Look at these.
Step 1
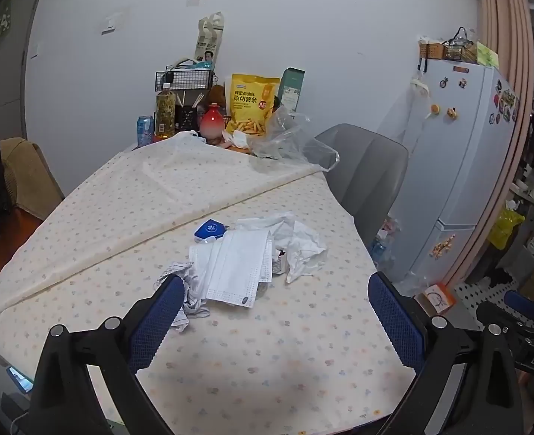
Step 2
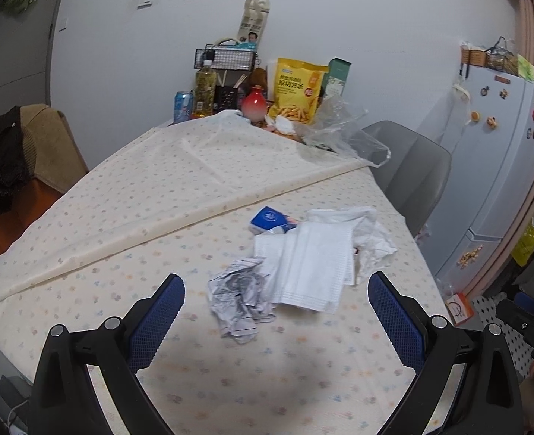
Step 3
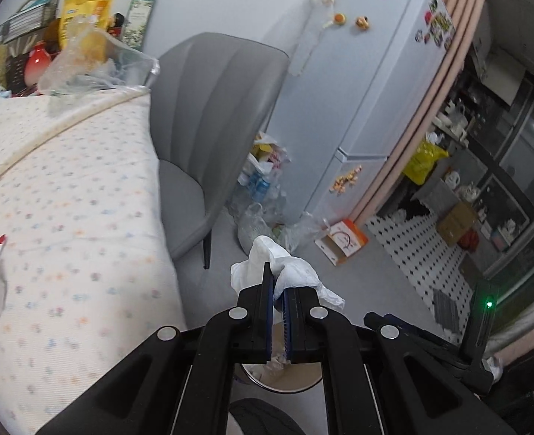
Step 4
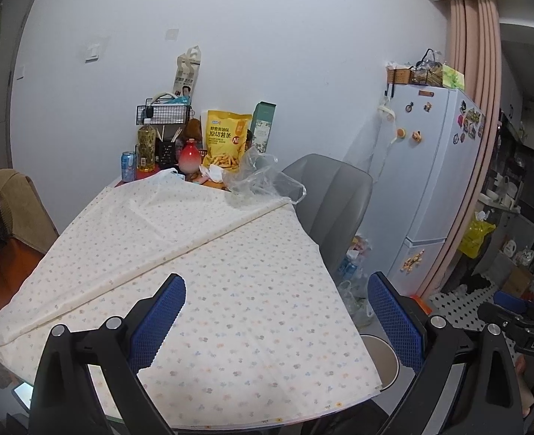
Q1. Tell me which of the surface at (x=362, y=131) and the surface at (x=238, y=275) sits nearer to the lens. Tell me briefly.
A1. The surface at (x=238, y=275), I think.

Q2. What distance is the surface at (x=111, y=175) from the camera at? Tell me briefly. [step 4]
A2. Looks like 111.0 cm.

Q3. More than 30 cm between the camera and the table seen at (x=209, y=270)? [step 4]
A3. yes

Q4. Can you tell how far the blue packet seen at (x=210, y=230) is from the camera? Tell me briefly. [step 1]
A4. Maybe 37.1 cm.

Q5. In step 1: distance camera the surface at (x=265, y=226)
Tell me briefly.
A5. It's 29.7 cm away.

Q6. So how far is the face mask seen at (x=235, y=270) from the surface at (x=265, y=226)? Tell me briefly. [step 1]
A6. Approximately 7.4 cm.

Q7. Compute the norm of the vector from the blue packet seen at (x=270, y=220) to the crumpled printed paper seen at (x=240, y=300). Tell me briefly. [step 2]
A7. Roughly 15.5 cm in a straight line.

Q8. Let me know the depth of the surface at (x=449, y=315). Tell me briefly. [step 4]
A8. 129.3 cm.

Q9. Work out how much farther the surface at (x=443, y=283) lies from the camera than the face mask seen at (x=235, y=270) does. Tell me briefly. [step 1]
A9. Roughly 96.6 cm.

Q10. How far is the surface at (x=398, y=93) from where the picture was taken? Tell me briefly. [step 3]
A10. About 72.0 cm.

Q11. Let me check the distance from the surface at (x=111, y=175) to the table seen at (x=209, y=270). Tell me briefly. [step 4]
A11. 108.5 cm or so.

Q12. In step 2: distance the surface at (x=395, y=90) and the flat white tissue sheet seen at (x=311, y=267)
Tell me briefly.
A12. Close to 119.6 cm.

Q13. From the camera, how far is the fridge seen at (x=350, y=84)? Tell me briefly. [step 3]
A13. I'd estimate 75.6 cm.

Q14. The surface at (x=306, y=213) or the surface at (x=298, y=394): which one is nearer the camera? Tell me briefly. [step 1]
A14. Pretty sure it's the surface at (x=298, y=394).

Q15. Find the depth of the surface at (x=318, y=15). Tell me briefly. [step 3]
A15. Its depth is about 73.0 cm.

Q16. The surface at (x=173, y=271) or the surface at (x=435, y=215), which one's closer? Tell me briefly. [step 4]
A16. The surface at (x=173, y=271), by the look of it.

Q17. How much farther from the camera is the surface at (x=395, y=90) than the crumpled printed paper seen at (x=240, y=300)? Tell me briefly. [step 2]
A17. 74.3 cm behind.

